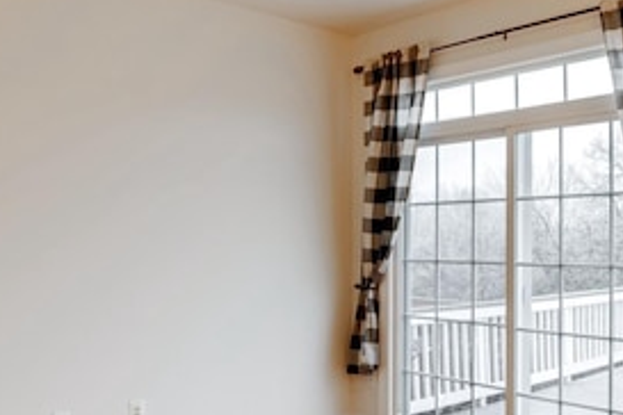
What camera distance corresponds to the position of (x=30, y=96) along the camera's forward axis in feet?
10.9

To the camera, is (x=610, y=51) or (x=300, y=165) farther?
(x=300, y=165)

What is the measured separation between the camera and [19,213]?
3276mm

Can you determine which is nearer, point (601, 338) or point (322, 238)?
point (601, 338)

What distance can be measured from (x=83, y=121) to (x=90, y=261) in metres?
0.68

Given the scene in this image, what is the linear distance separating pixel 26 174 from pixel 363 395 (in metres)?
2.57

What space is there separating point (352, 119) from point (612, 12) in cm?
180

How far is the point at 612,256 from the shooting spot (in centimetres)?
350

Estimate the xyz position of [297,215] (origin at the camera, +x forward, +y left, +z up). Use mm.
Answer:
(4437, 89, -56)

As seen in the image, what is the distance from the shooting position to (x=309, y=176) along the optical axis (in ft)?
14.8

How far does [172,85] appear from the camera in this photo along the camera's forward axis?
3.86m

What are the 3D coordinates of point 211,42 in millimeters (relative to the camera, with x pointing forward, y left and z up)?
(4046, 566, 918)

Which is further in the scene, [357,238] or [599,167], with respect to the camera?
[357,238]

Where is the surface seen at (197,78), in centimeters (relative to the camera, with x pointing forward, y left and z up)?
(397, 63, 70)

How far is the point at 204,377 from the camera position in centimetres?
393

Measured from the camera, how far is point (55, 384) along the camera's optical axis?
11.0ft

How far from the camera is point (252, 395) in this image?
415 cm

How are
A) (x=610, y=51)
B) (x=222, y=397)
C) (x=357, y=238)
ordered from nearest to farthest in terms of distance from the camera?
1. (x=610, y=51)
2. (x=222, y=397)
3. (x=357, y=238)

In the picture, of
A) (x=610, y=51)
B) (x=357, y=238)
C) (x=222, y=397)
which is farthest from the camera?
(x=357, y=238)

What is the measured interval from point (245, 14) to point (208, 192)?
1076 mm

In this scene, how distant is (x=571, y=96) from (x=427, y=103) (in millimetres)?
949

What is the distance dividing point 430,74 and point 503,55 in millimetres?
490

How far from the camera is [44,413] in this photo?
333 centimetres
